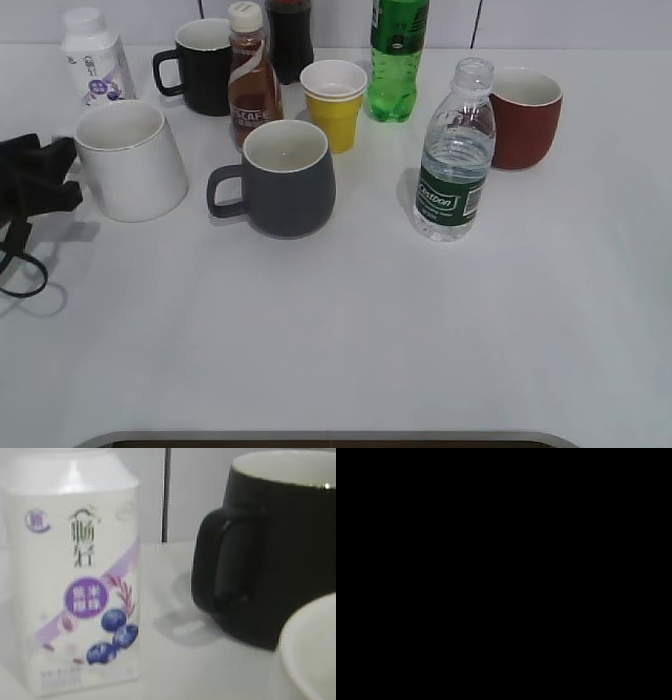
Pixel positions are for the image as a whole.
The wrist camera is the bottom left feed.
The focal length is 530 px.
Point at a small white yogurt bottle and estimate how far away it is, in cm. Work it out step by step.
Pixel: (76, 573)
Edges: (10, 555), (138, 543)
Size in the image = √((138 − 10)² + (555 − 543)²) = 129 px
Physical size ≈ 5.4 cm
Depth = focal length × physical size / size in the image = 530 × 5.4 / 129 = 22.2 cm
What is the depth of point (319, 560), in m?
0.255
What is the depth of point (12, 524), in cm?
20.9
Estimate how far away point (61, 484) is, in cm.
20.3
